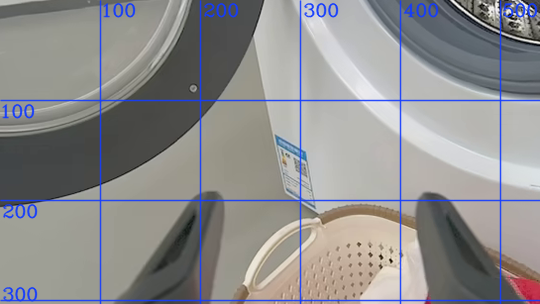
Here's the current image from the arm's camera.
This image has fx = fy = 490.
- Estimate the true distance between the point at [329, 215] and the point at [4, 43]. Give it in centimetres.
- roughly 35.1 centimeters
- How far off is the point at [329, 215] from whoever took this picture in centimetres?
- roughly 54.6 centimeters
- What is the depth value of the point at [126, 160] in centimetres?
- roughly 49.6 centimeters
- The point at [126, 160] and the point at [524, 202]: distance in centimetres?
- roughly 37.7 centimeters
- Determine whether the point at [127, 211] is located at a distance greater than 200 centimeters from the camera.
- nope
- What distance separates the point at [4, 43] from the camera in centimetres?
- roughly 41.3 centimeters
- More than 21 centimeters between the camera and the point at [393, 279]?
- yep
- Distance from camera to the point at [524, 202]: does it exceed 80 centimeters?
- nope
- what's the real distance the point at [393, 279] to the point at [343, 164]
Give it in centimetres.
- roughly 15.6 centimeters
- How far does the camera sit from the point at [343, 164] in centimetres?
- roughly 60.4 centimeters
